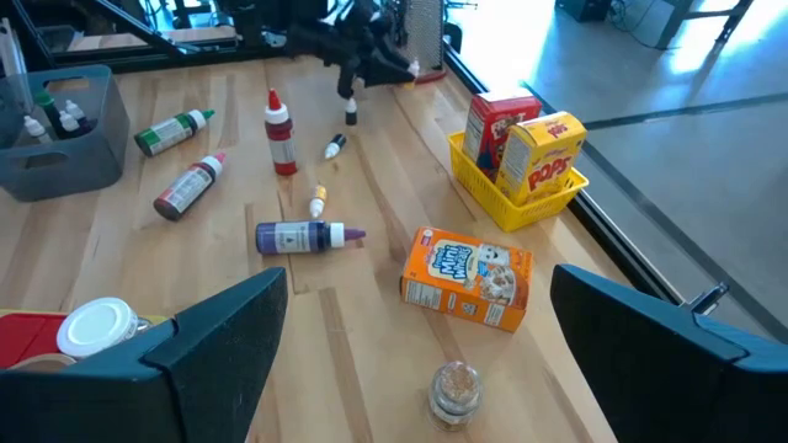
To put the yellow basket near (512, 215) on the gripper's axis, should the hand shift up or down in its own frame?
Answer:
The gripper should go down.
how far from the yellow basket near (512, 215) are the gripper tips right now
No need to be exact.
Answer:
Estimated at 37 centimetres.
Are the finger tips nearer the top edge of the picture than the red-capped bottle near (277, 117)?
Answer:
No.
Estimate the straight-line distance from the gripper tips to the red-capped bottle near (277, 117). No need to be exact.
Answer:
approx 43 centimetres
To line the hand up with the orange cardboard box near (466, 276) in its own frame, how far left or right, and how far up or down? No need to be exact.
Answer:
Go 6 centimetres right and 14 centimetres down.
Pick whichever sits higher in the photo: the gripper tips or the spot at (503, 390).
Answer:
The gripper tips are higher in the photo.
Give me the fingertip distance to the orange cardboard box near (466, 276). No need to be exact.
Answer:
Close to 29 centimetres.
